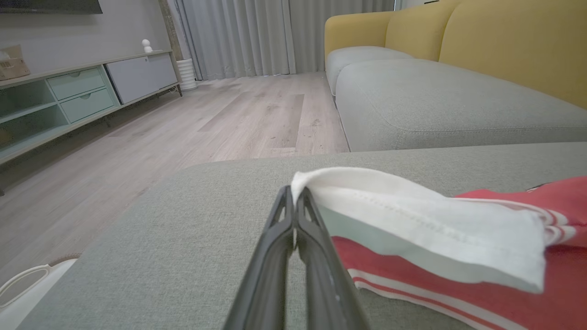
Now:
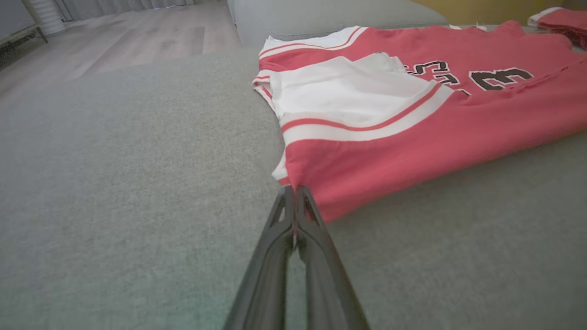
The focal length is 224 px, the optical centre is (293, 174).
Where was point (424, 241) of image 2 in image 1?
out of view
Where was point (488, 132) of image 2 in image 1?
out of view
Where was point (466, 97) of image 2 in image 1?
out of view
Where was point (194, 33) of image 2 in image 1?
[294, 100]
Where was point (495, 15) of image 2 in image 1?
out of view
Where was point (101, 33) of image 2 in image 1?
[221, 93]
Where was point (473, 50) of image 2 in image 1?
out of view
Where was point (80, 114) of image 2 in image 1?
[232, 234]
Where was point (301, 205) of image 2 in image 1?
on the gripper
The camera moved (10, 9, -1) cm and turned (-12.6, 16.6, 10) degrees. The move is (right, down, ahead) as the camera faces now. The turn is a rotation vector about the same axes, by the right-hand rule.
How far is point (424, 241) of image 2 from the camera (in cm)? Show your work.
Match in image 1: out of view, so can't triangulate
Depth: about 12.3 cm
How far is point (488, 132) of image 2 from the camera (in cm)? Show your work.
Match in image 1: out of view, so can't triangulate
Depth: about 14.5 cm
